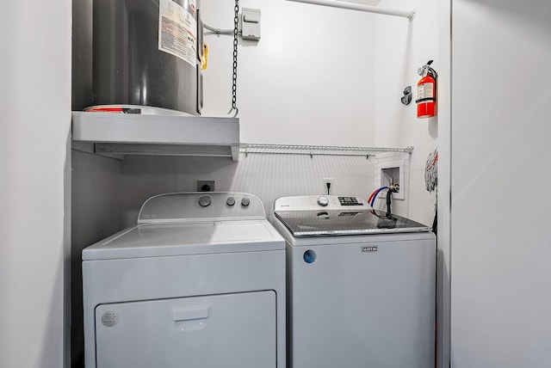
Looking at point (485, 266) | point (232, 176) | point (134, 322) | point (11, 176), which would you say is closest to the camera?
point (11, 176)

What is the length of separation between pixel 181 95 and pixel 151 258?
0.62m

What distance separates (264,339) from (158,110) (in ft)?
3.12

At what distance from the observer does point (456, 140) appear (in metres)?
1.16

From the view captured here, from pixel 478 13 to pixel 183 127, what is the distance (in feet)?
4.26

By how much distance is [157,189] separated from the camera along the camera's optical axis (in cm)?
174

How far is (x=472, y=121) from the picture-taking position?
1.09m

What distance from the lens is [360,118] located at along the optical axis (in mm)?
2062

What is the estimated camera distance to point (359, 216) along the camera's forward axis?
60.8 inches

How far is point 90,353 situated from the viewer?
34.0 inches

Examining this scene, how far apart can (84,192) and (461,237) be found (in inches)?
65.7

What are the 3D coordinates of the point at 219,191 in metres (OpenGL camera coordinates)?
(-0.40, -0.05, -1.82)

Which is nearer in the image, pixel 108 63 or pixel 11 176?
pixel 11 176

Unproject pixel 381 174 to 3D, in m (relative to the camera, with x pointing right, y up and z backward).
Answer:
(0.82, 0.08, -1.97)

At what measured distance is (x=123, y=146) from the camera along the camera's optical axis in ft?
4.01

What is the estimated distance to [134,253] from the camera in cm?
89

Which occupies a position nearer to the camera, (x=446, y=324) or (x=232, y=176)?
(x=446, y=324)

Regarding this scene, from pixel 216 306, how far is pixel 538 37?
145cm

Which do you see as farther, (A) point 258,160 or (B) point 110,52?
(A) point 258,160

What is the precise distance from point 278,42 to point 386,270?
1703mm

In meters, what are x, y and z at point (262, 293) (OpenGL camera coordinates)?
(-0.05, -0.42, -0.98)

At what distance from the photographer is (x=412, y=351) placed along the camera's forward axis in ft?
3.88

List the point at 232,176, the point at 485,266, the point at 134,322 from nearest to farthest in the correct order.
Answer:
1. the point at 134,322
2. the point at 485,266
3. the point at 232,176
